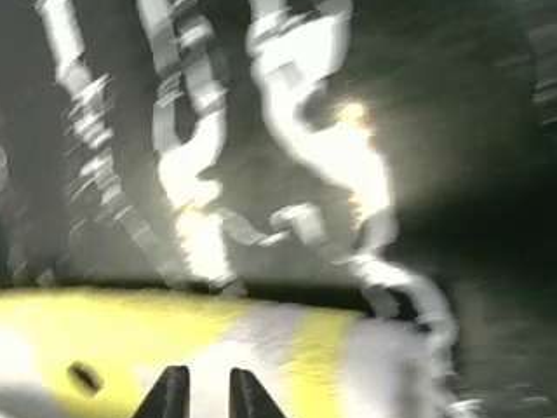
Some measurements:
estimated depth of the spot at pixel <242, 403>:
0.12 metres
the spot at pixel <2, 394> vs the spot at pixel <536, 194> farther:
The spot at pixel <2, 394>
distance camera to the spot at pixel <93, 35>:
0.20 metres
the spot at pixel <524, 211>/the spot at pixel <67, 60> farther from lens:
The spot at pixel <67, 60>
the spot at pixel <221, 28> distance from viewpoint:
0.18 metres
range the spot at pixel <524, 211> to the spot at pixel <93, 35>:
0.13 metres
